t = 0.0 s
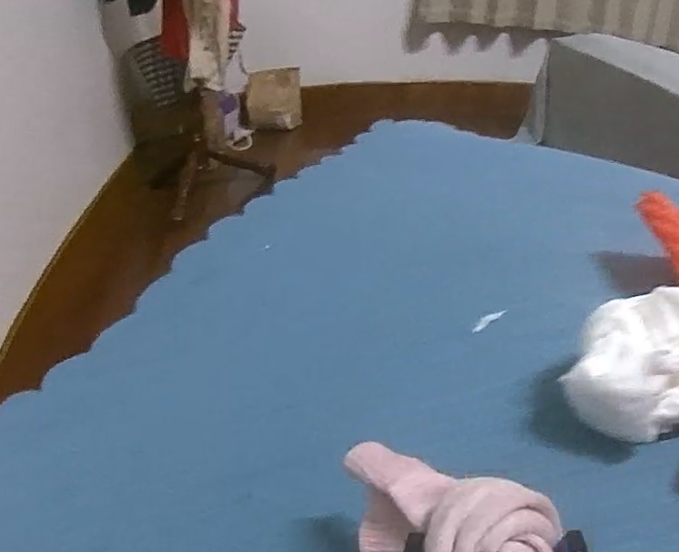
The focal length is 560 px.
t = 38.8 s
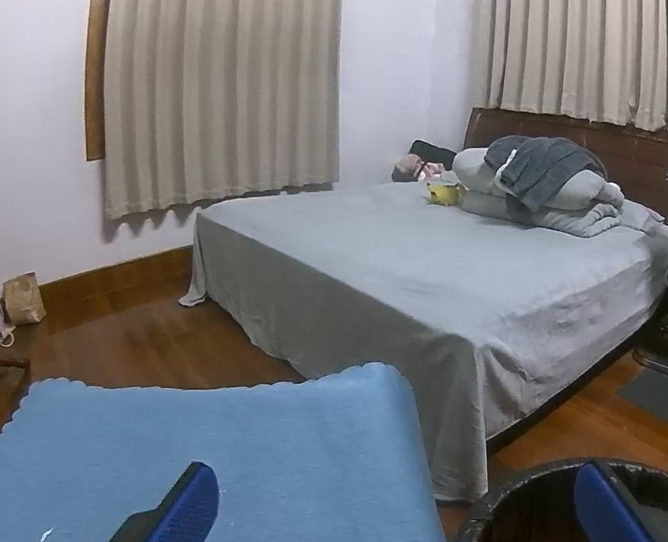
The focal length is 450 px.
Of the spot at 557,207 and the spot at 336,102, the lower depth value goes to the spot at 557,207.
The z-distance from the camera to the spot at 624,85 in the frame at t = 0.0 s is 55.2 inches.
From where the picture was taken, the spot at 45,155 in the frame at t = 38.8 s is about 78.5 inches away.
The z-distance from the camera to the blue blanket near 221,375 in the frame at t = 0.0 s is 9.1 inches.
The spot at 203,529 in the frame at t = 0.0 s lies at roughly 6.5 inches from the camera.
